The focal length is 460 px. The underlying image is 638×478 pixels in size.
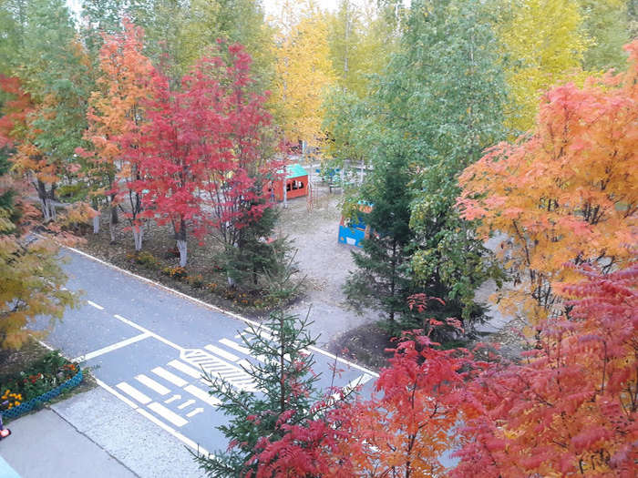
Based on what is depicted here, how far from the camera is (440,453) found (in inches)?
215

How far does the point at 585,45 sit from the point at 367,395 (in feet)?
73.6

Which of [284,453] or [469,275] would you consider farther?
[469,275]

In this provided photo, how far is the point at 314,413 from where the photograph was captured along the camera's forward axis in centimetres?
621

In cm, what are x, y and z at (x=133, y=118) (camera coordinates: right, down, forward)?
(-701, -455, 1734)

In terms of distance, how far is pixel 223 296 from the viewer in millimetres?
15688

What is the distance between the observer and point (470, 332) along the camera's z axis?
39.5 feet

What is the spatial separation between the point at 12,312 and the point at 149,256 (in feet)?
25.6

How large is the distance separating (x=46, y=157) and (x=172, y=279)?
27.3 ft

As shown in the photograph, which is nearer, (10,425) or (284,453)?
(284,453)

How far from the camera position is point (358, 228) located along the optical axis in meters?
20.5

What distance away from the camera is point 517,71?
14258 mm

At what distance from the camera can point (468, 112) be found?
37.1ft

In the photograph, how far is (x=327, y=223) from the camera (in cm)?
2405

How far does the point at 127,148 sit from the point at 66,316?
19.1 feet

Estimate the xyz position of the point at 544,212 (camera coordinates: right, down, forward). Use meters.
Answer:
(4.41, -0.52, 8.96)

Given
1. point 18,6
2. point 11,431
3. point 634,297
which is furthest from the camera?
point 18,6

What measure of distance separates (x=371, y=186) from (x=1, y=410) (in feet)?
34.9

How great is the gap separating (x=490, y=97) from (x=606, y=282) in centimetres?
799

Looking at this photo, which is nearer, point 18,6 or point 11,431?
point 11,431

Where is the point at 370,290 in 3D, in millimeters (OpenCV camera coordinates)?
(1459, 1472, 13000)

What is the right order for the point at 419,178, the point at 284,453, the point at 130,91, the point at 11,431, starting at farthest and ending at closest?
the point at 130,91, the point at 419,178, the point at 11,431, the point at 284,453

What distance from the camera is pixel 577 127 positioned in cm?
848
